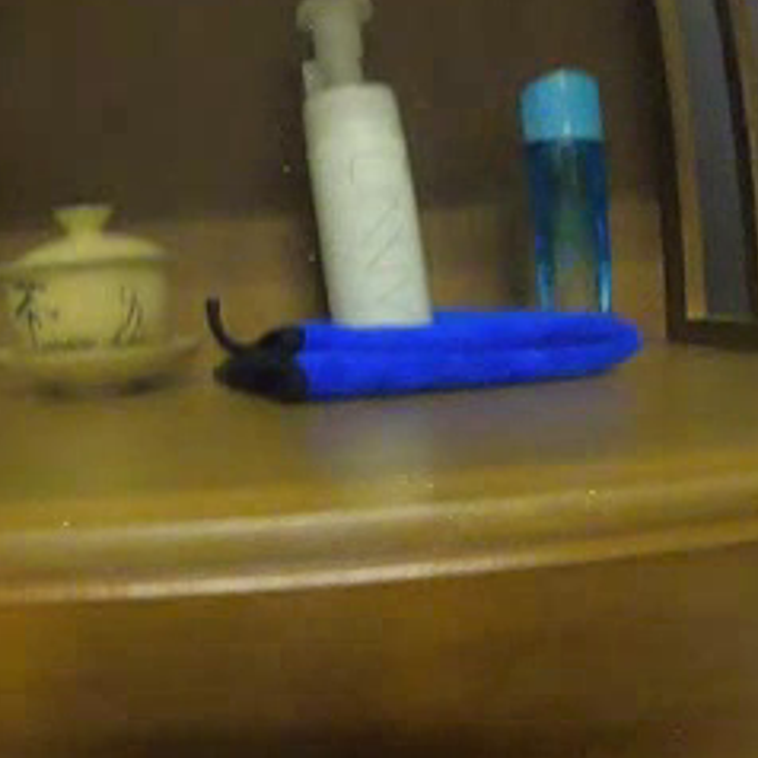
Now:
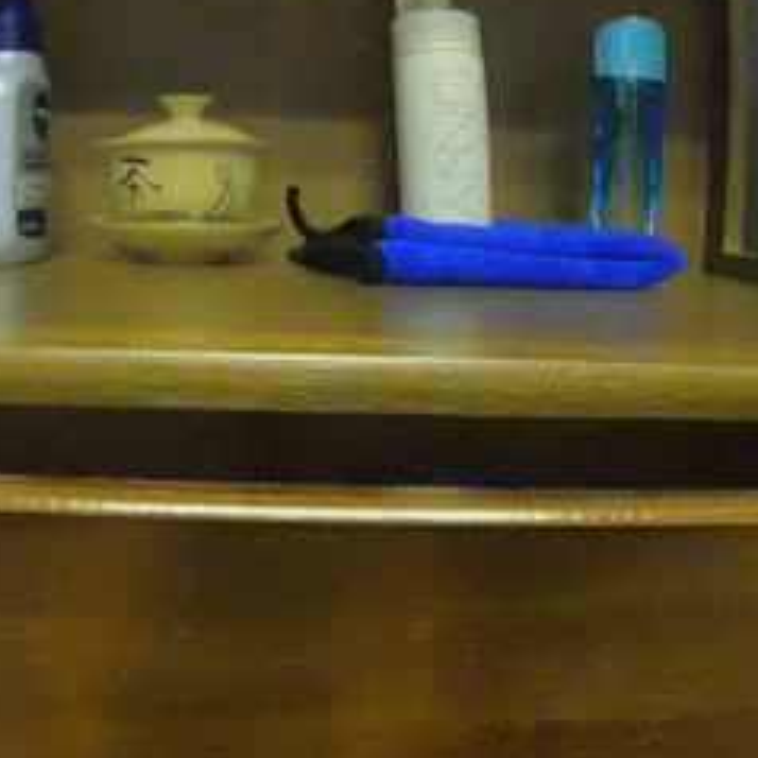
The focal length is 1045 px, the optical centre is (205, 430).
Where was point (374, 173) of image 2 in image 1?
[297, 274]
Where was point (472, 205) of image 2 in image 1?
[407, 300]
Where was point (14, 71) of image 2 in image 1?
out of view
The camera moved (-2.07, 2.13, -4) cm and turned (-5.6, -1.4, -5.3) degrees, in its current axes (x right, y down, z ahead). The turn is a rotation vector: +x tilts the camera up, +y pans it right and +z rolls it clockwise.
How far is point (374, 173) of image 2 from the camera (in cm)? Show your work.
In image 1: (297, 274)
Lens distortion: too large to triangulate
Estimated depth ≈ 55.2 cm
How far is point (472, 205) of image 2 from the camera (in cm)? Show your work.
In image 1: (407, 300)
Lens distortion: too large to triangulate
Estimated depth ≈ 46.5 cm
